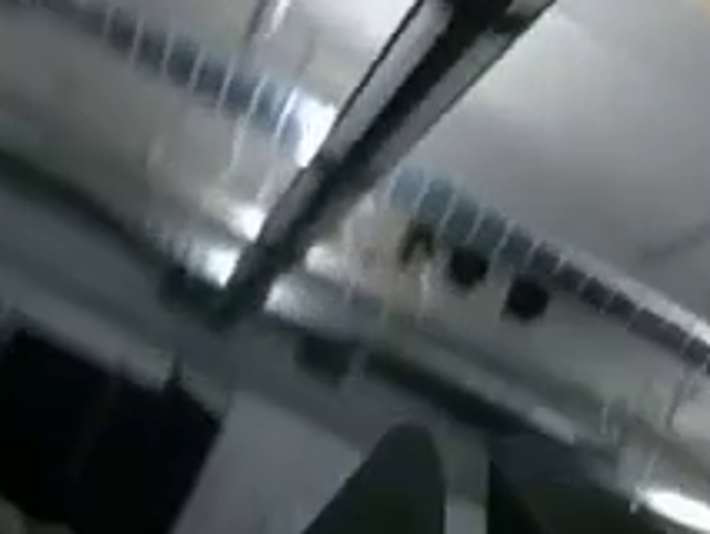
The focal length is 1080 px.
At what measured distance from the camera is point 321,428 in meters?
4.893

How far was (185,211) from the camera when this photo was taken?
15.468 feet

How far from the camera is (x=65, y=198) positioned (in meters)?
4.698

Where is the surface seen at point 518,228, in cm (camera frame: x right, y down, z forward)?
(60.4, -14.0, 399.5)

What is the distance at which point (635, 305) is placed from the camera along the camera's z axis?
401.9 cm

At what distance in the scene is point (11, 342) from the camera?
3.900m

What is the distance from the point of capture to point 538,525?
0.084 metres

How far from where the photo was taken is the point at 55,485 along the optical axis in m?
3.839

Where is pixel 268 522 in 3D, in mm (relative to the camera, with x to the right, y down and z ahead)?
(-374, 1103, 4637)

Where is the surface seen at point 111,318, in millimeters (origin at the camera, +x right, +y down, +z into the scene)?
(-1051, 226, 4667)

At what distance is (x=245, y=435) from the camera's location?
469.9 centimetres

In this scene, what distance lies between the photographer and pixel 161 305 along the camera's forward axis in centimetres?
478.6
